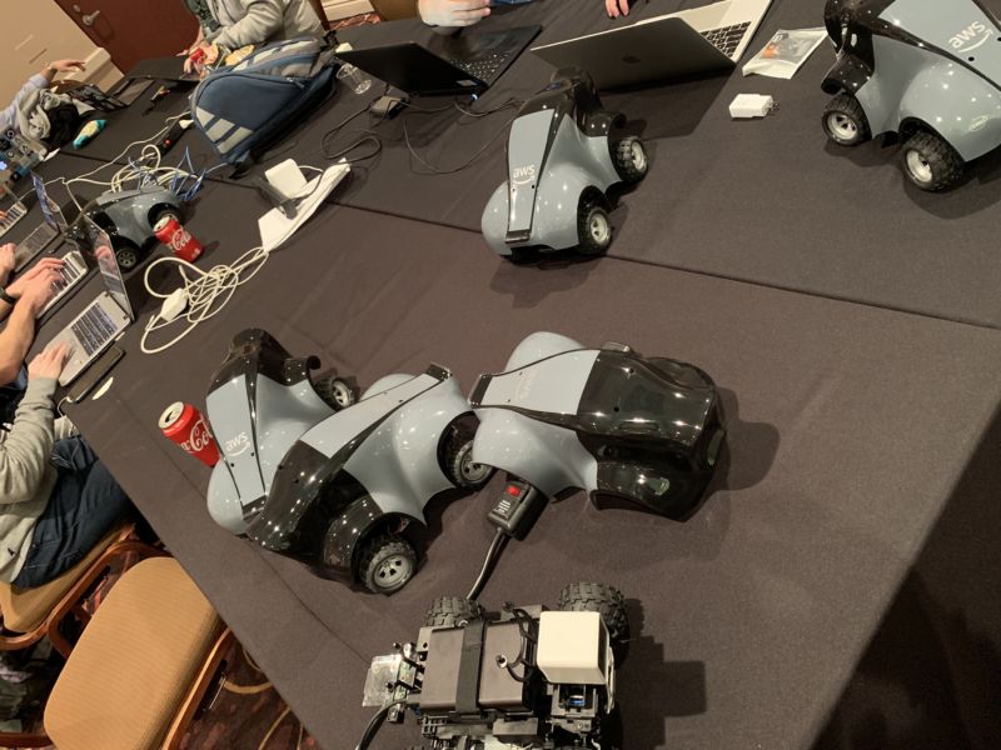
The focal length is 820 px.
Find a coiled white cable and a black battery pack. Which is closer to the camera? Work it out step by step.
Coiled white cable: pixel (200, 293), depth ≈ 156.6 cm
Black battery pack: pixel (517, 508), depth ≈ 94.6 cm
Depths: 94.6 < 156.6
Closer to the camera: black battery pack
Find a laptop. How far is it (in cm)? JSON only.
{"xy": [446, 61], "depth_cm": 147.1}
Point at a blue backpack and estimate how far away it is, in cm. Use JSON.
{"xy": [262, 96], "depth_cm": 178.3}
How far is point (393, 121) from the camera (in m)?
1.652
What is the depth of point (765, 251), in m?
1.025
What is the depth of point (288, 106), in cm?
184.4
